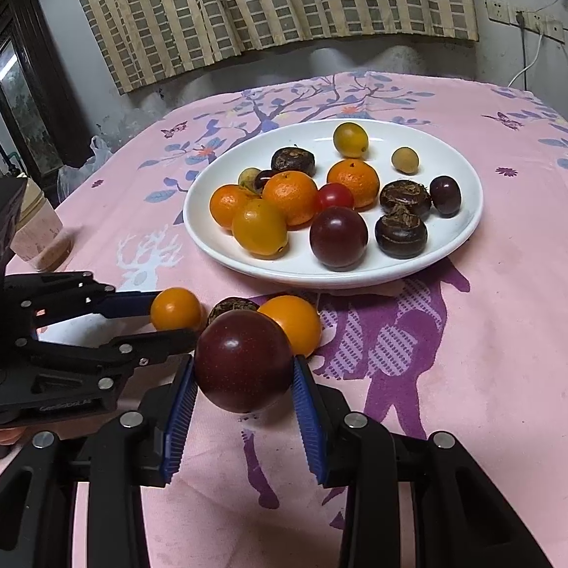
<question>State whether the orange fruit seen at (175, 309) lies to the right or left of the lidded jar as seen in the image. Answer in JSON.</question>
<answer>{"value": "right"}</answer>
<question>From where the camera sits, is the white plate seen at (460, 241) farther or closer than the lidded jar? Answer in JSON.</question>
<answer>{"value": "closer"}</answer>
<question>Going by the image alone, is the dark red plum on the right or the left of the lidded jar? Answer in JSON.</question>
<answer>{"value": "right"}</answer>
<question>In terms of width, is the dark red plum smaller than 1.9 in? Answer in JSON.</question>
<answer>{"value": true}</answer>
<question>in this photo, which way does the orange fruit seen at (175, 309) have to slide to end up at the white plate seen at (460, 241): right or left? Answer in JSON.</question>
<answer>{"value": "right"}</answer>
